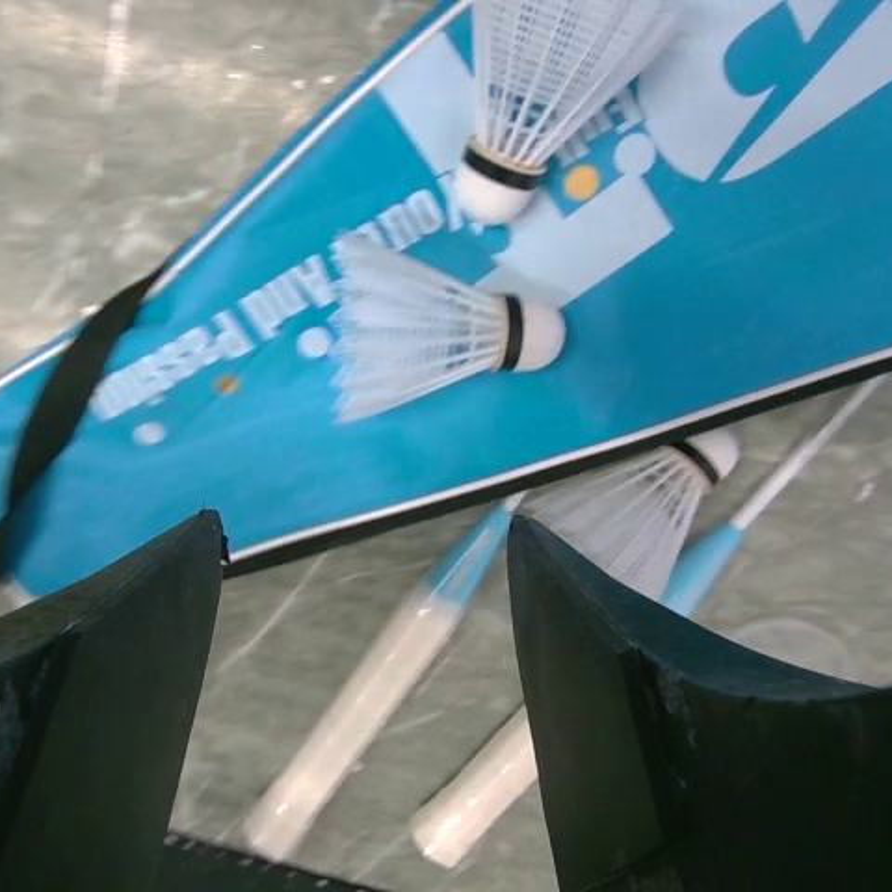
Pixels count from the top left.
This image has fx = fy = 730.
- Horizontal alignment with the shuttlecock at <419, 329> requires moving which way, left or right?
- right
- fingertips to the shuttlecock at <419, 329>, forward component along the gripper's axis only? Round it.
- 11 cm
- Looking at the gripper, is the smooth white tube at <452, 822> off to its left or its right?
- right
